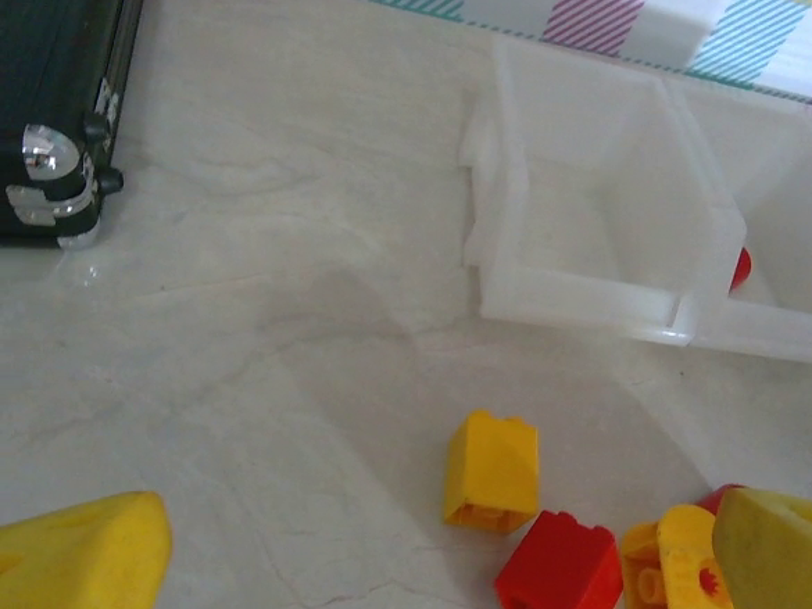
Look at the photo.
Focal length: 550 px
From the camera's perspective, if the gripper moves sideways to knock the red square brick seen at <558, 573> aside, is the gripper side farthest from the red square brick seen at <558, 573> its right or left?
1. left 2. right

1. left

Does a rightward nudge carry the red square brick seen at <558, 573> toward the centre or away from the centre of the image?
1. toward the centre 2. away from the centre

2. away from the centre

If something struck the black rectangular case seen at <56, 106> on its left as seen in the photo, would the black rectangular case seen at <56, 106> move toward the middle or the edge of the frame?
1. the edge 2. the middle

2. the middle

